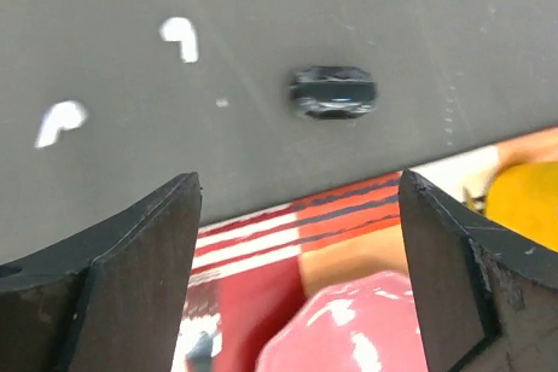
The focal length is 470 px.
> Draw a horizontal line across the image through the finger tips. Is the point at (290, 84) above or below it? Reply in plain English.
The point at (290, 84) appears above the finger tips in the image.
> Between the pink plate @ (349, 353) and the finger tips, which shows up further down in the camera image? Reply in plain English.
In the camera image, the pink plate @ (349, 353) appears further down.
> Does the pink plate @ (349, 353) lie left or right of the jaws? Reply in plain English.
To grasp the pink plate @ (349, 353), the jaws have to slide right.
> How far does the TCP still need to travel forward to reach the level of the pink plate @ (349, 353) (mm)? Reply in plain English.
To be level with the pink plate @ (349, 353), the gripper must still advance 8 mm.
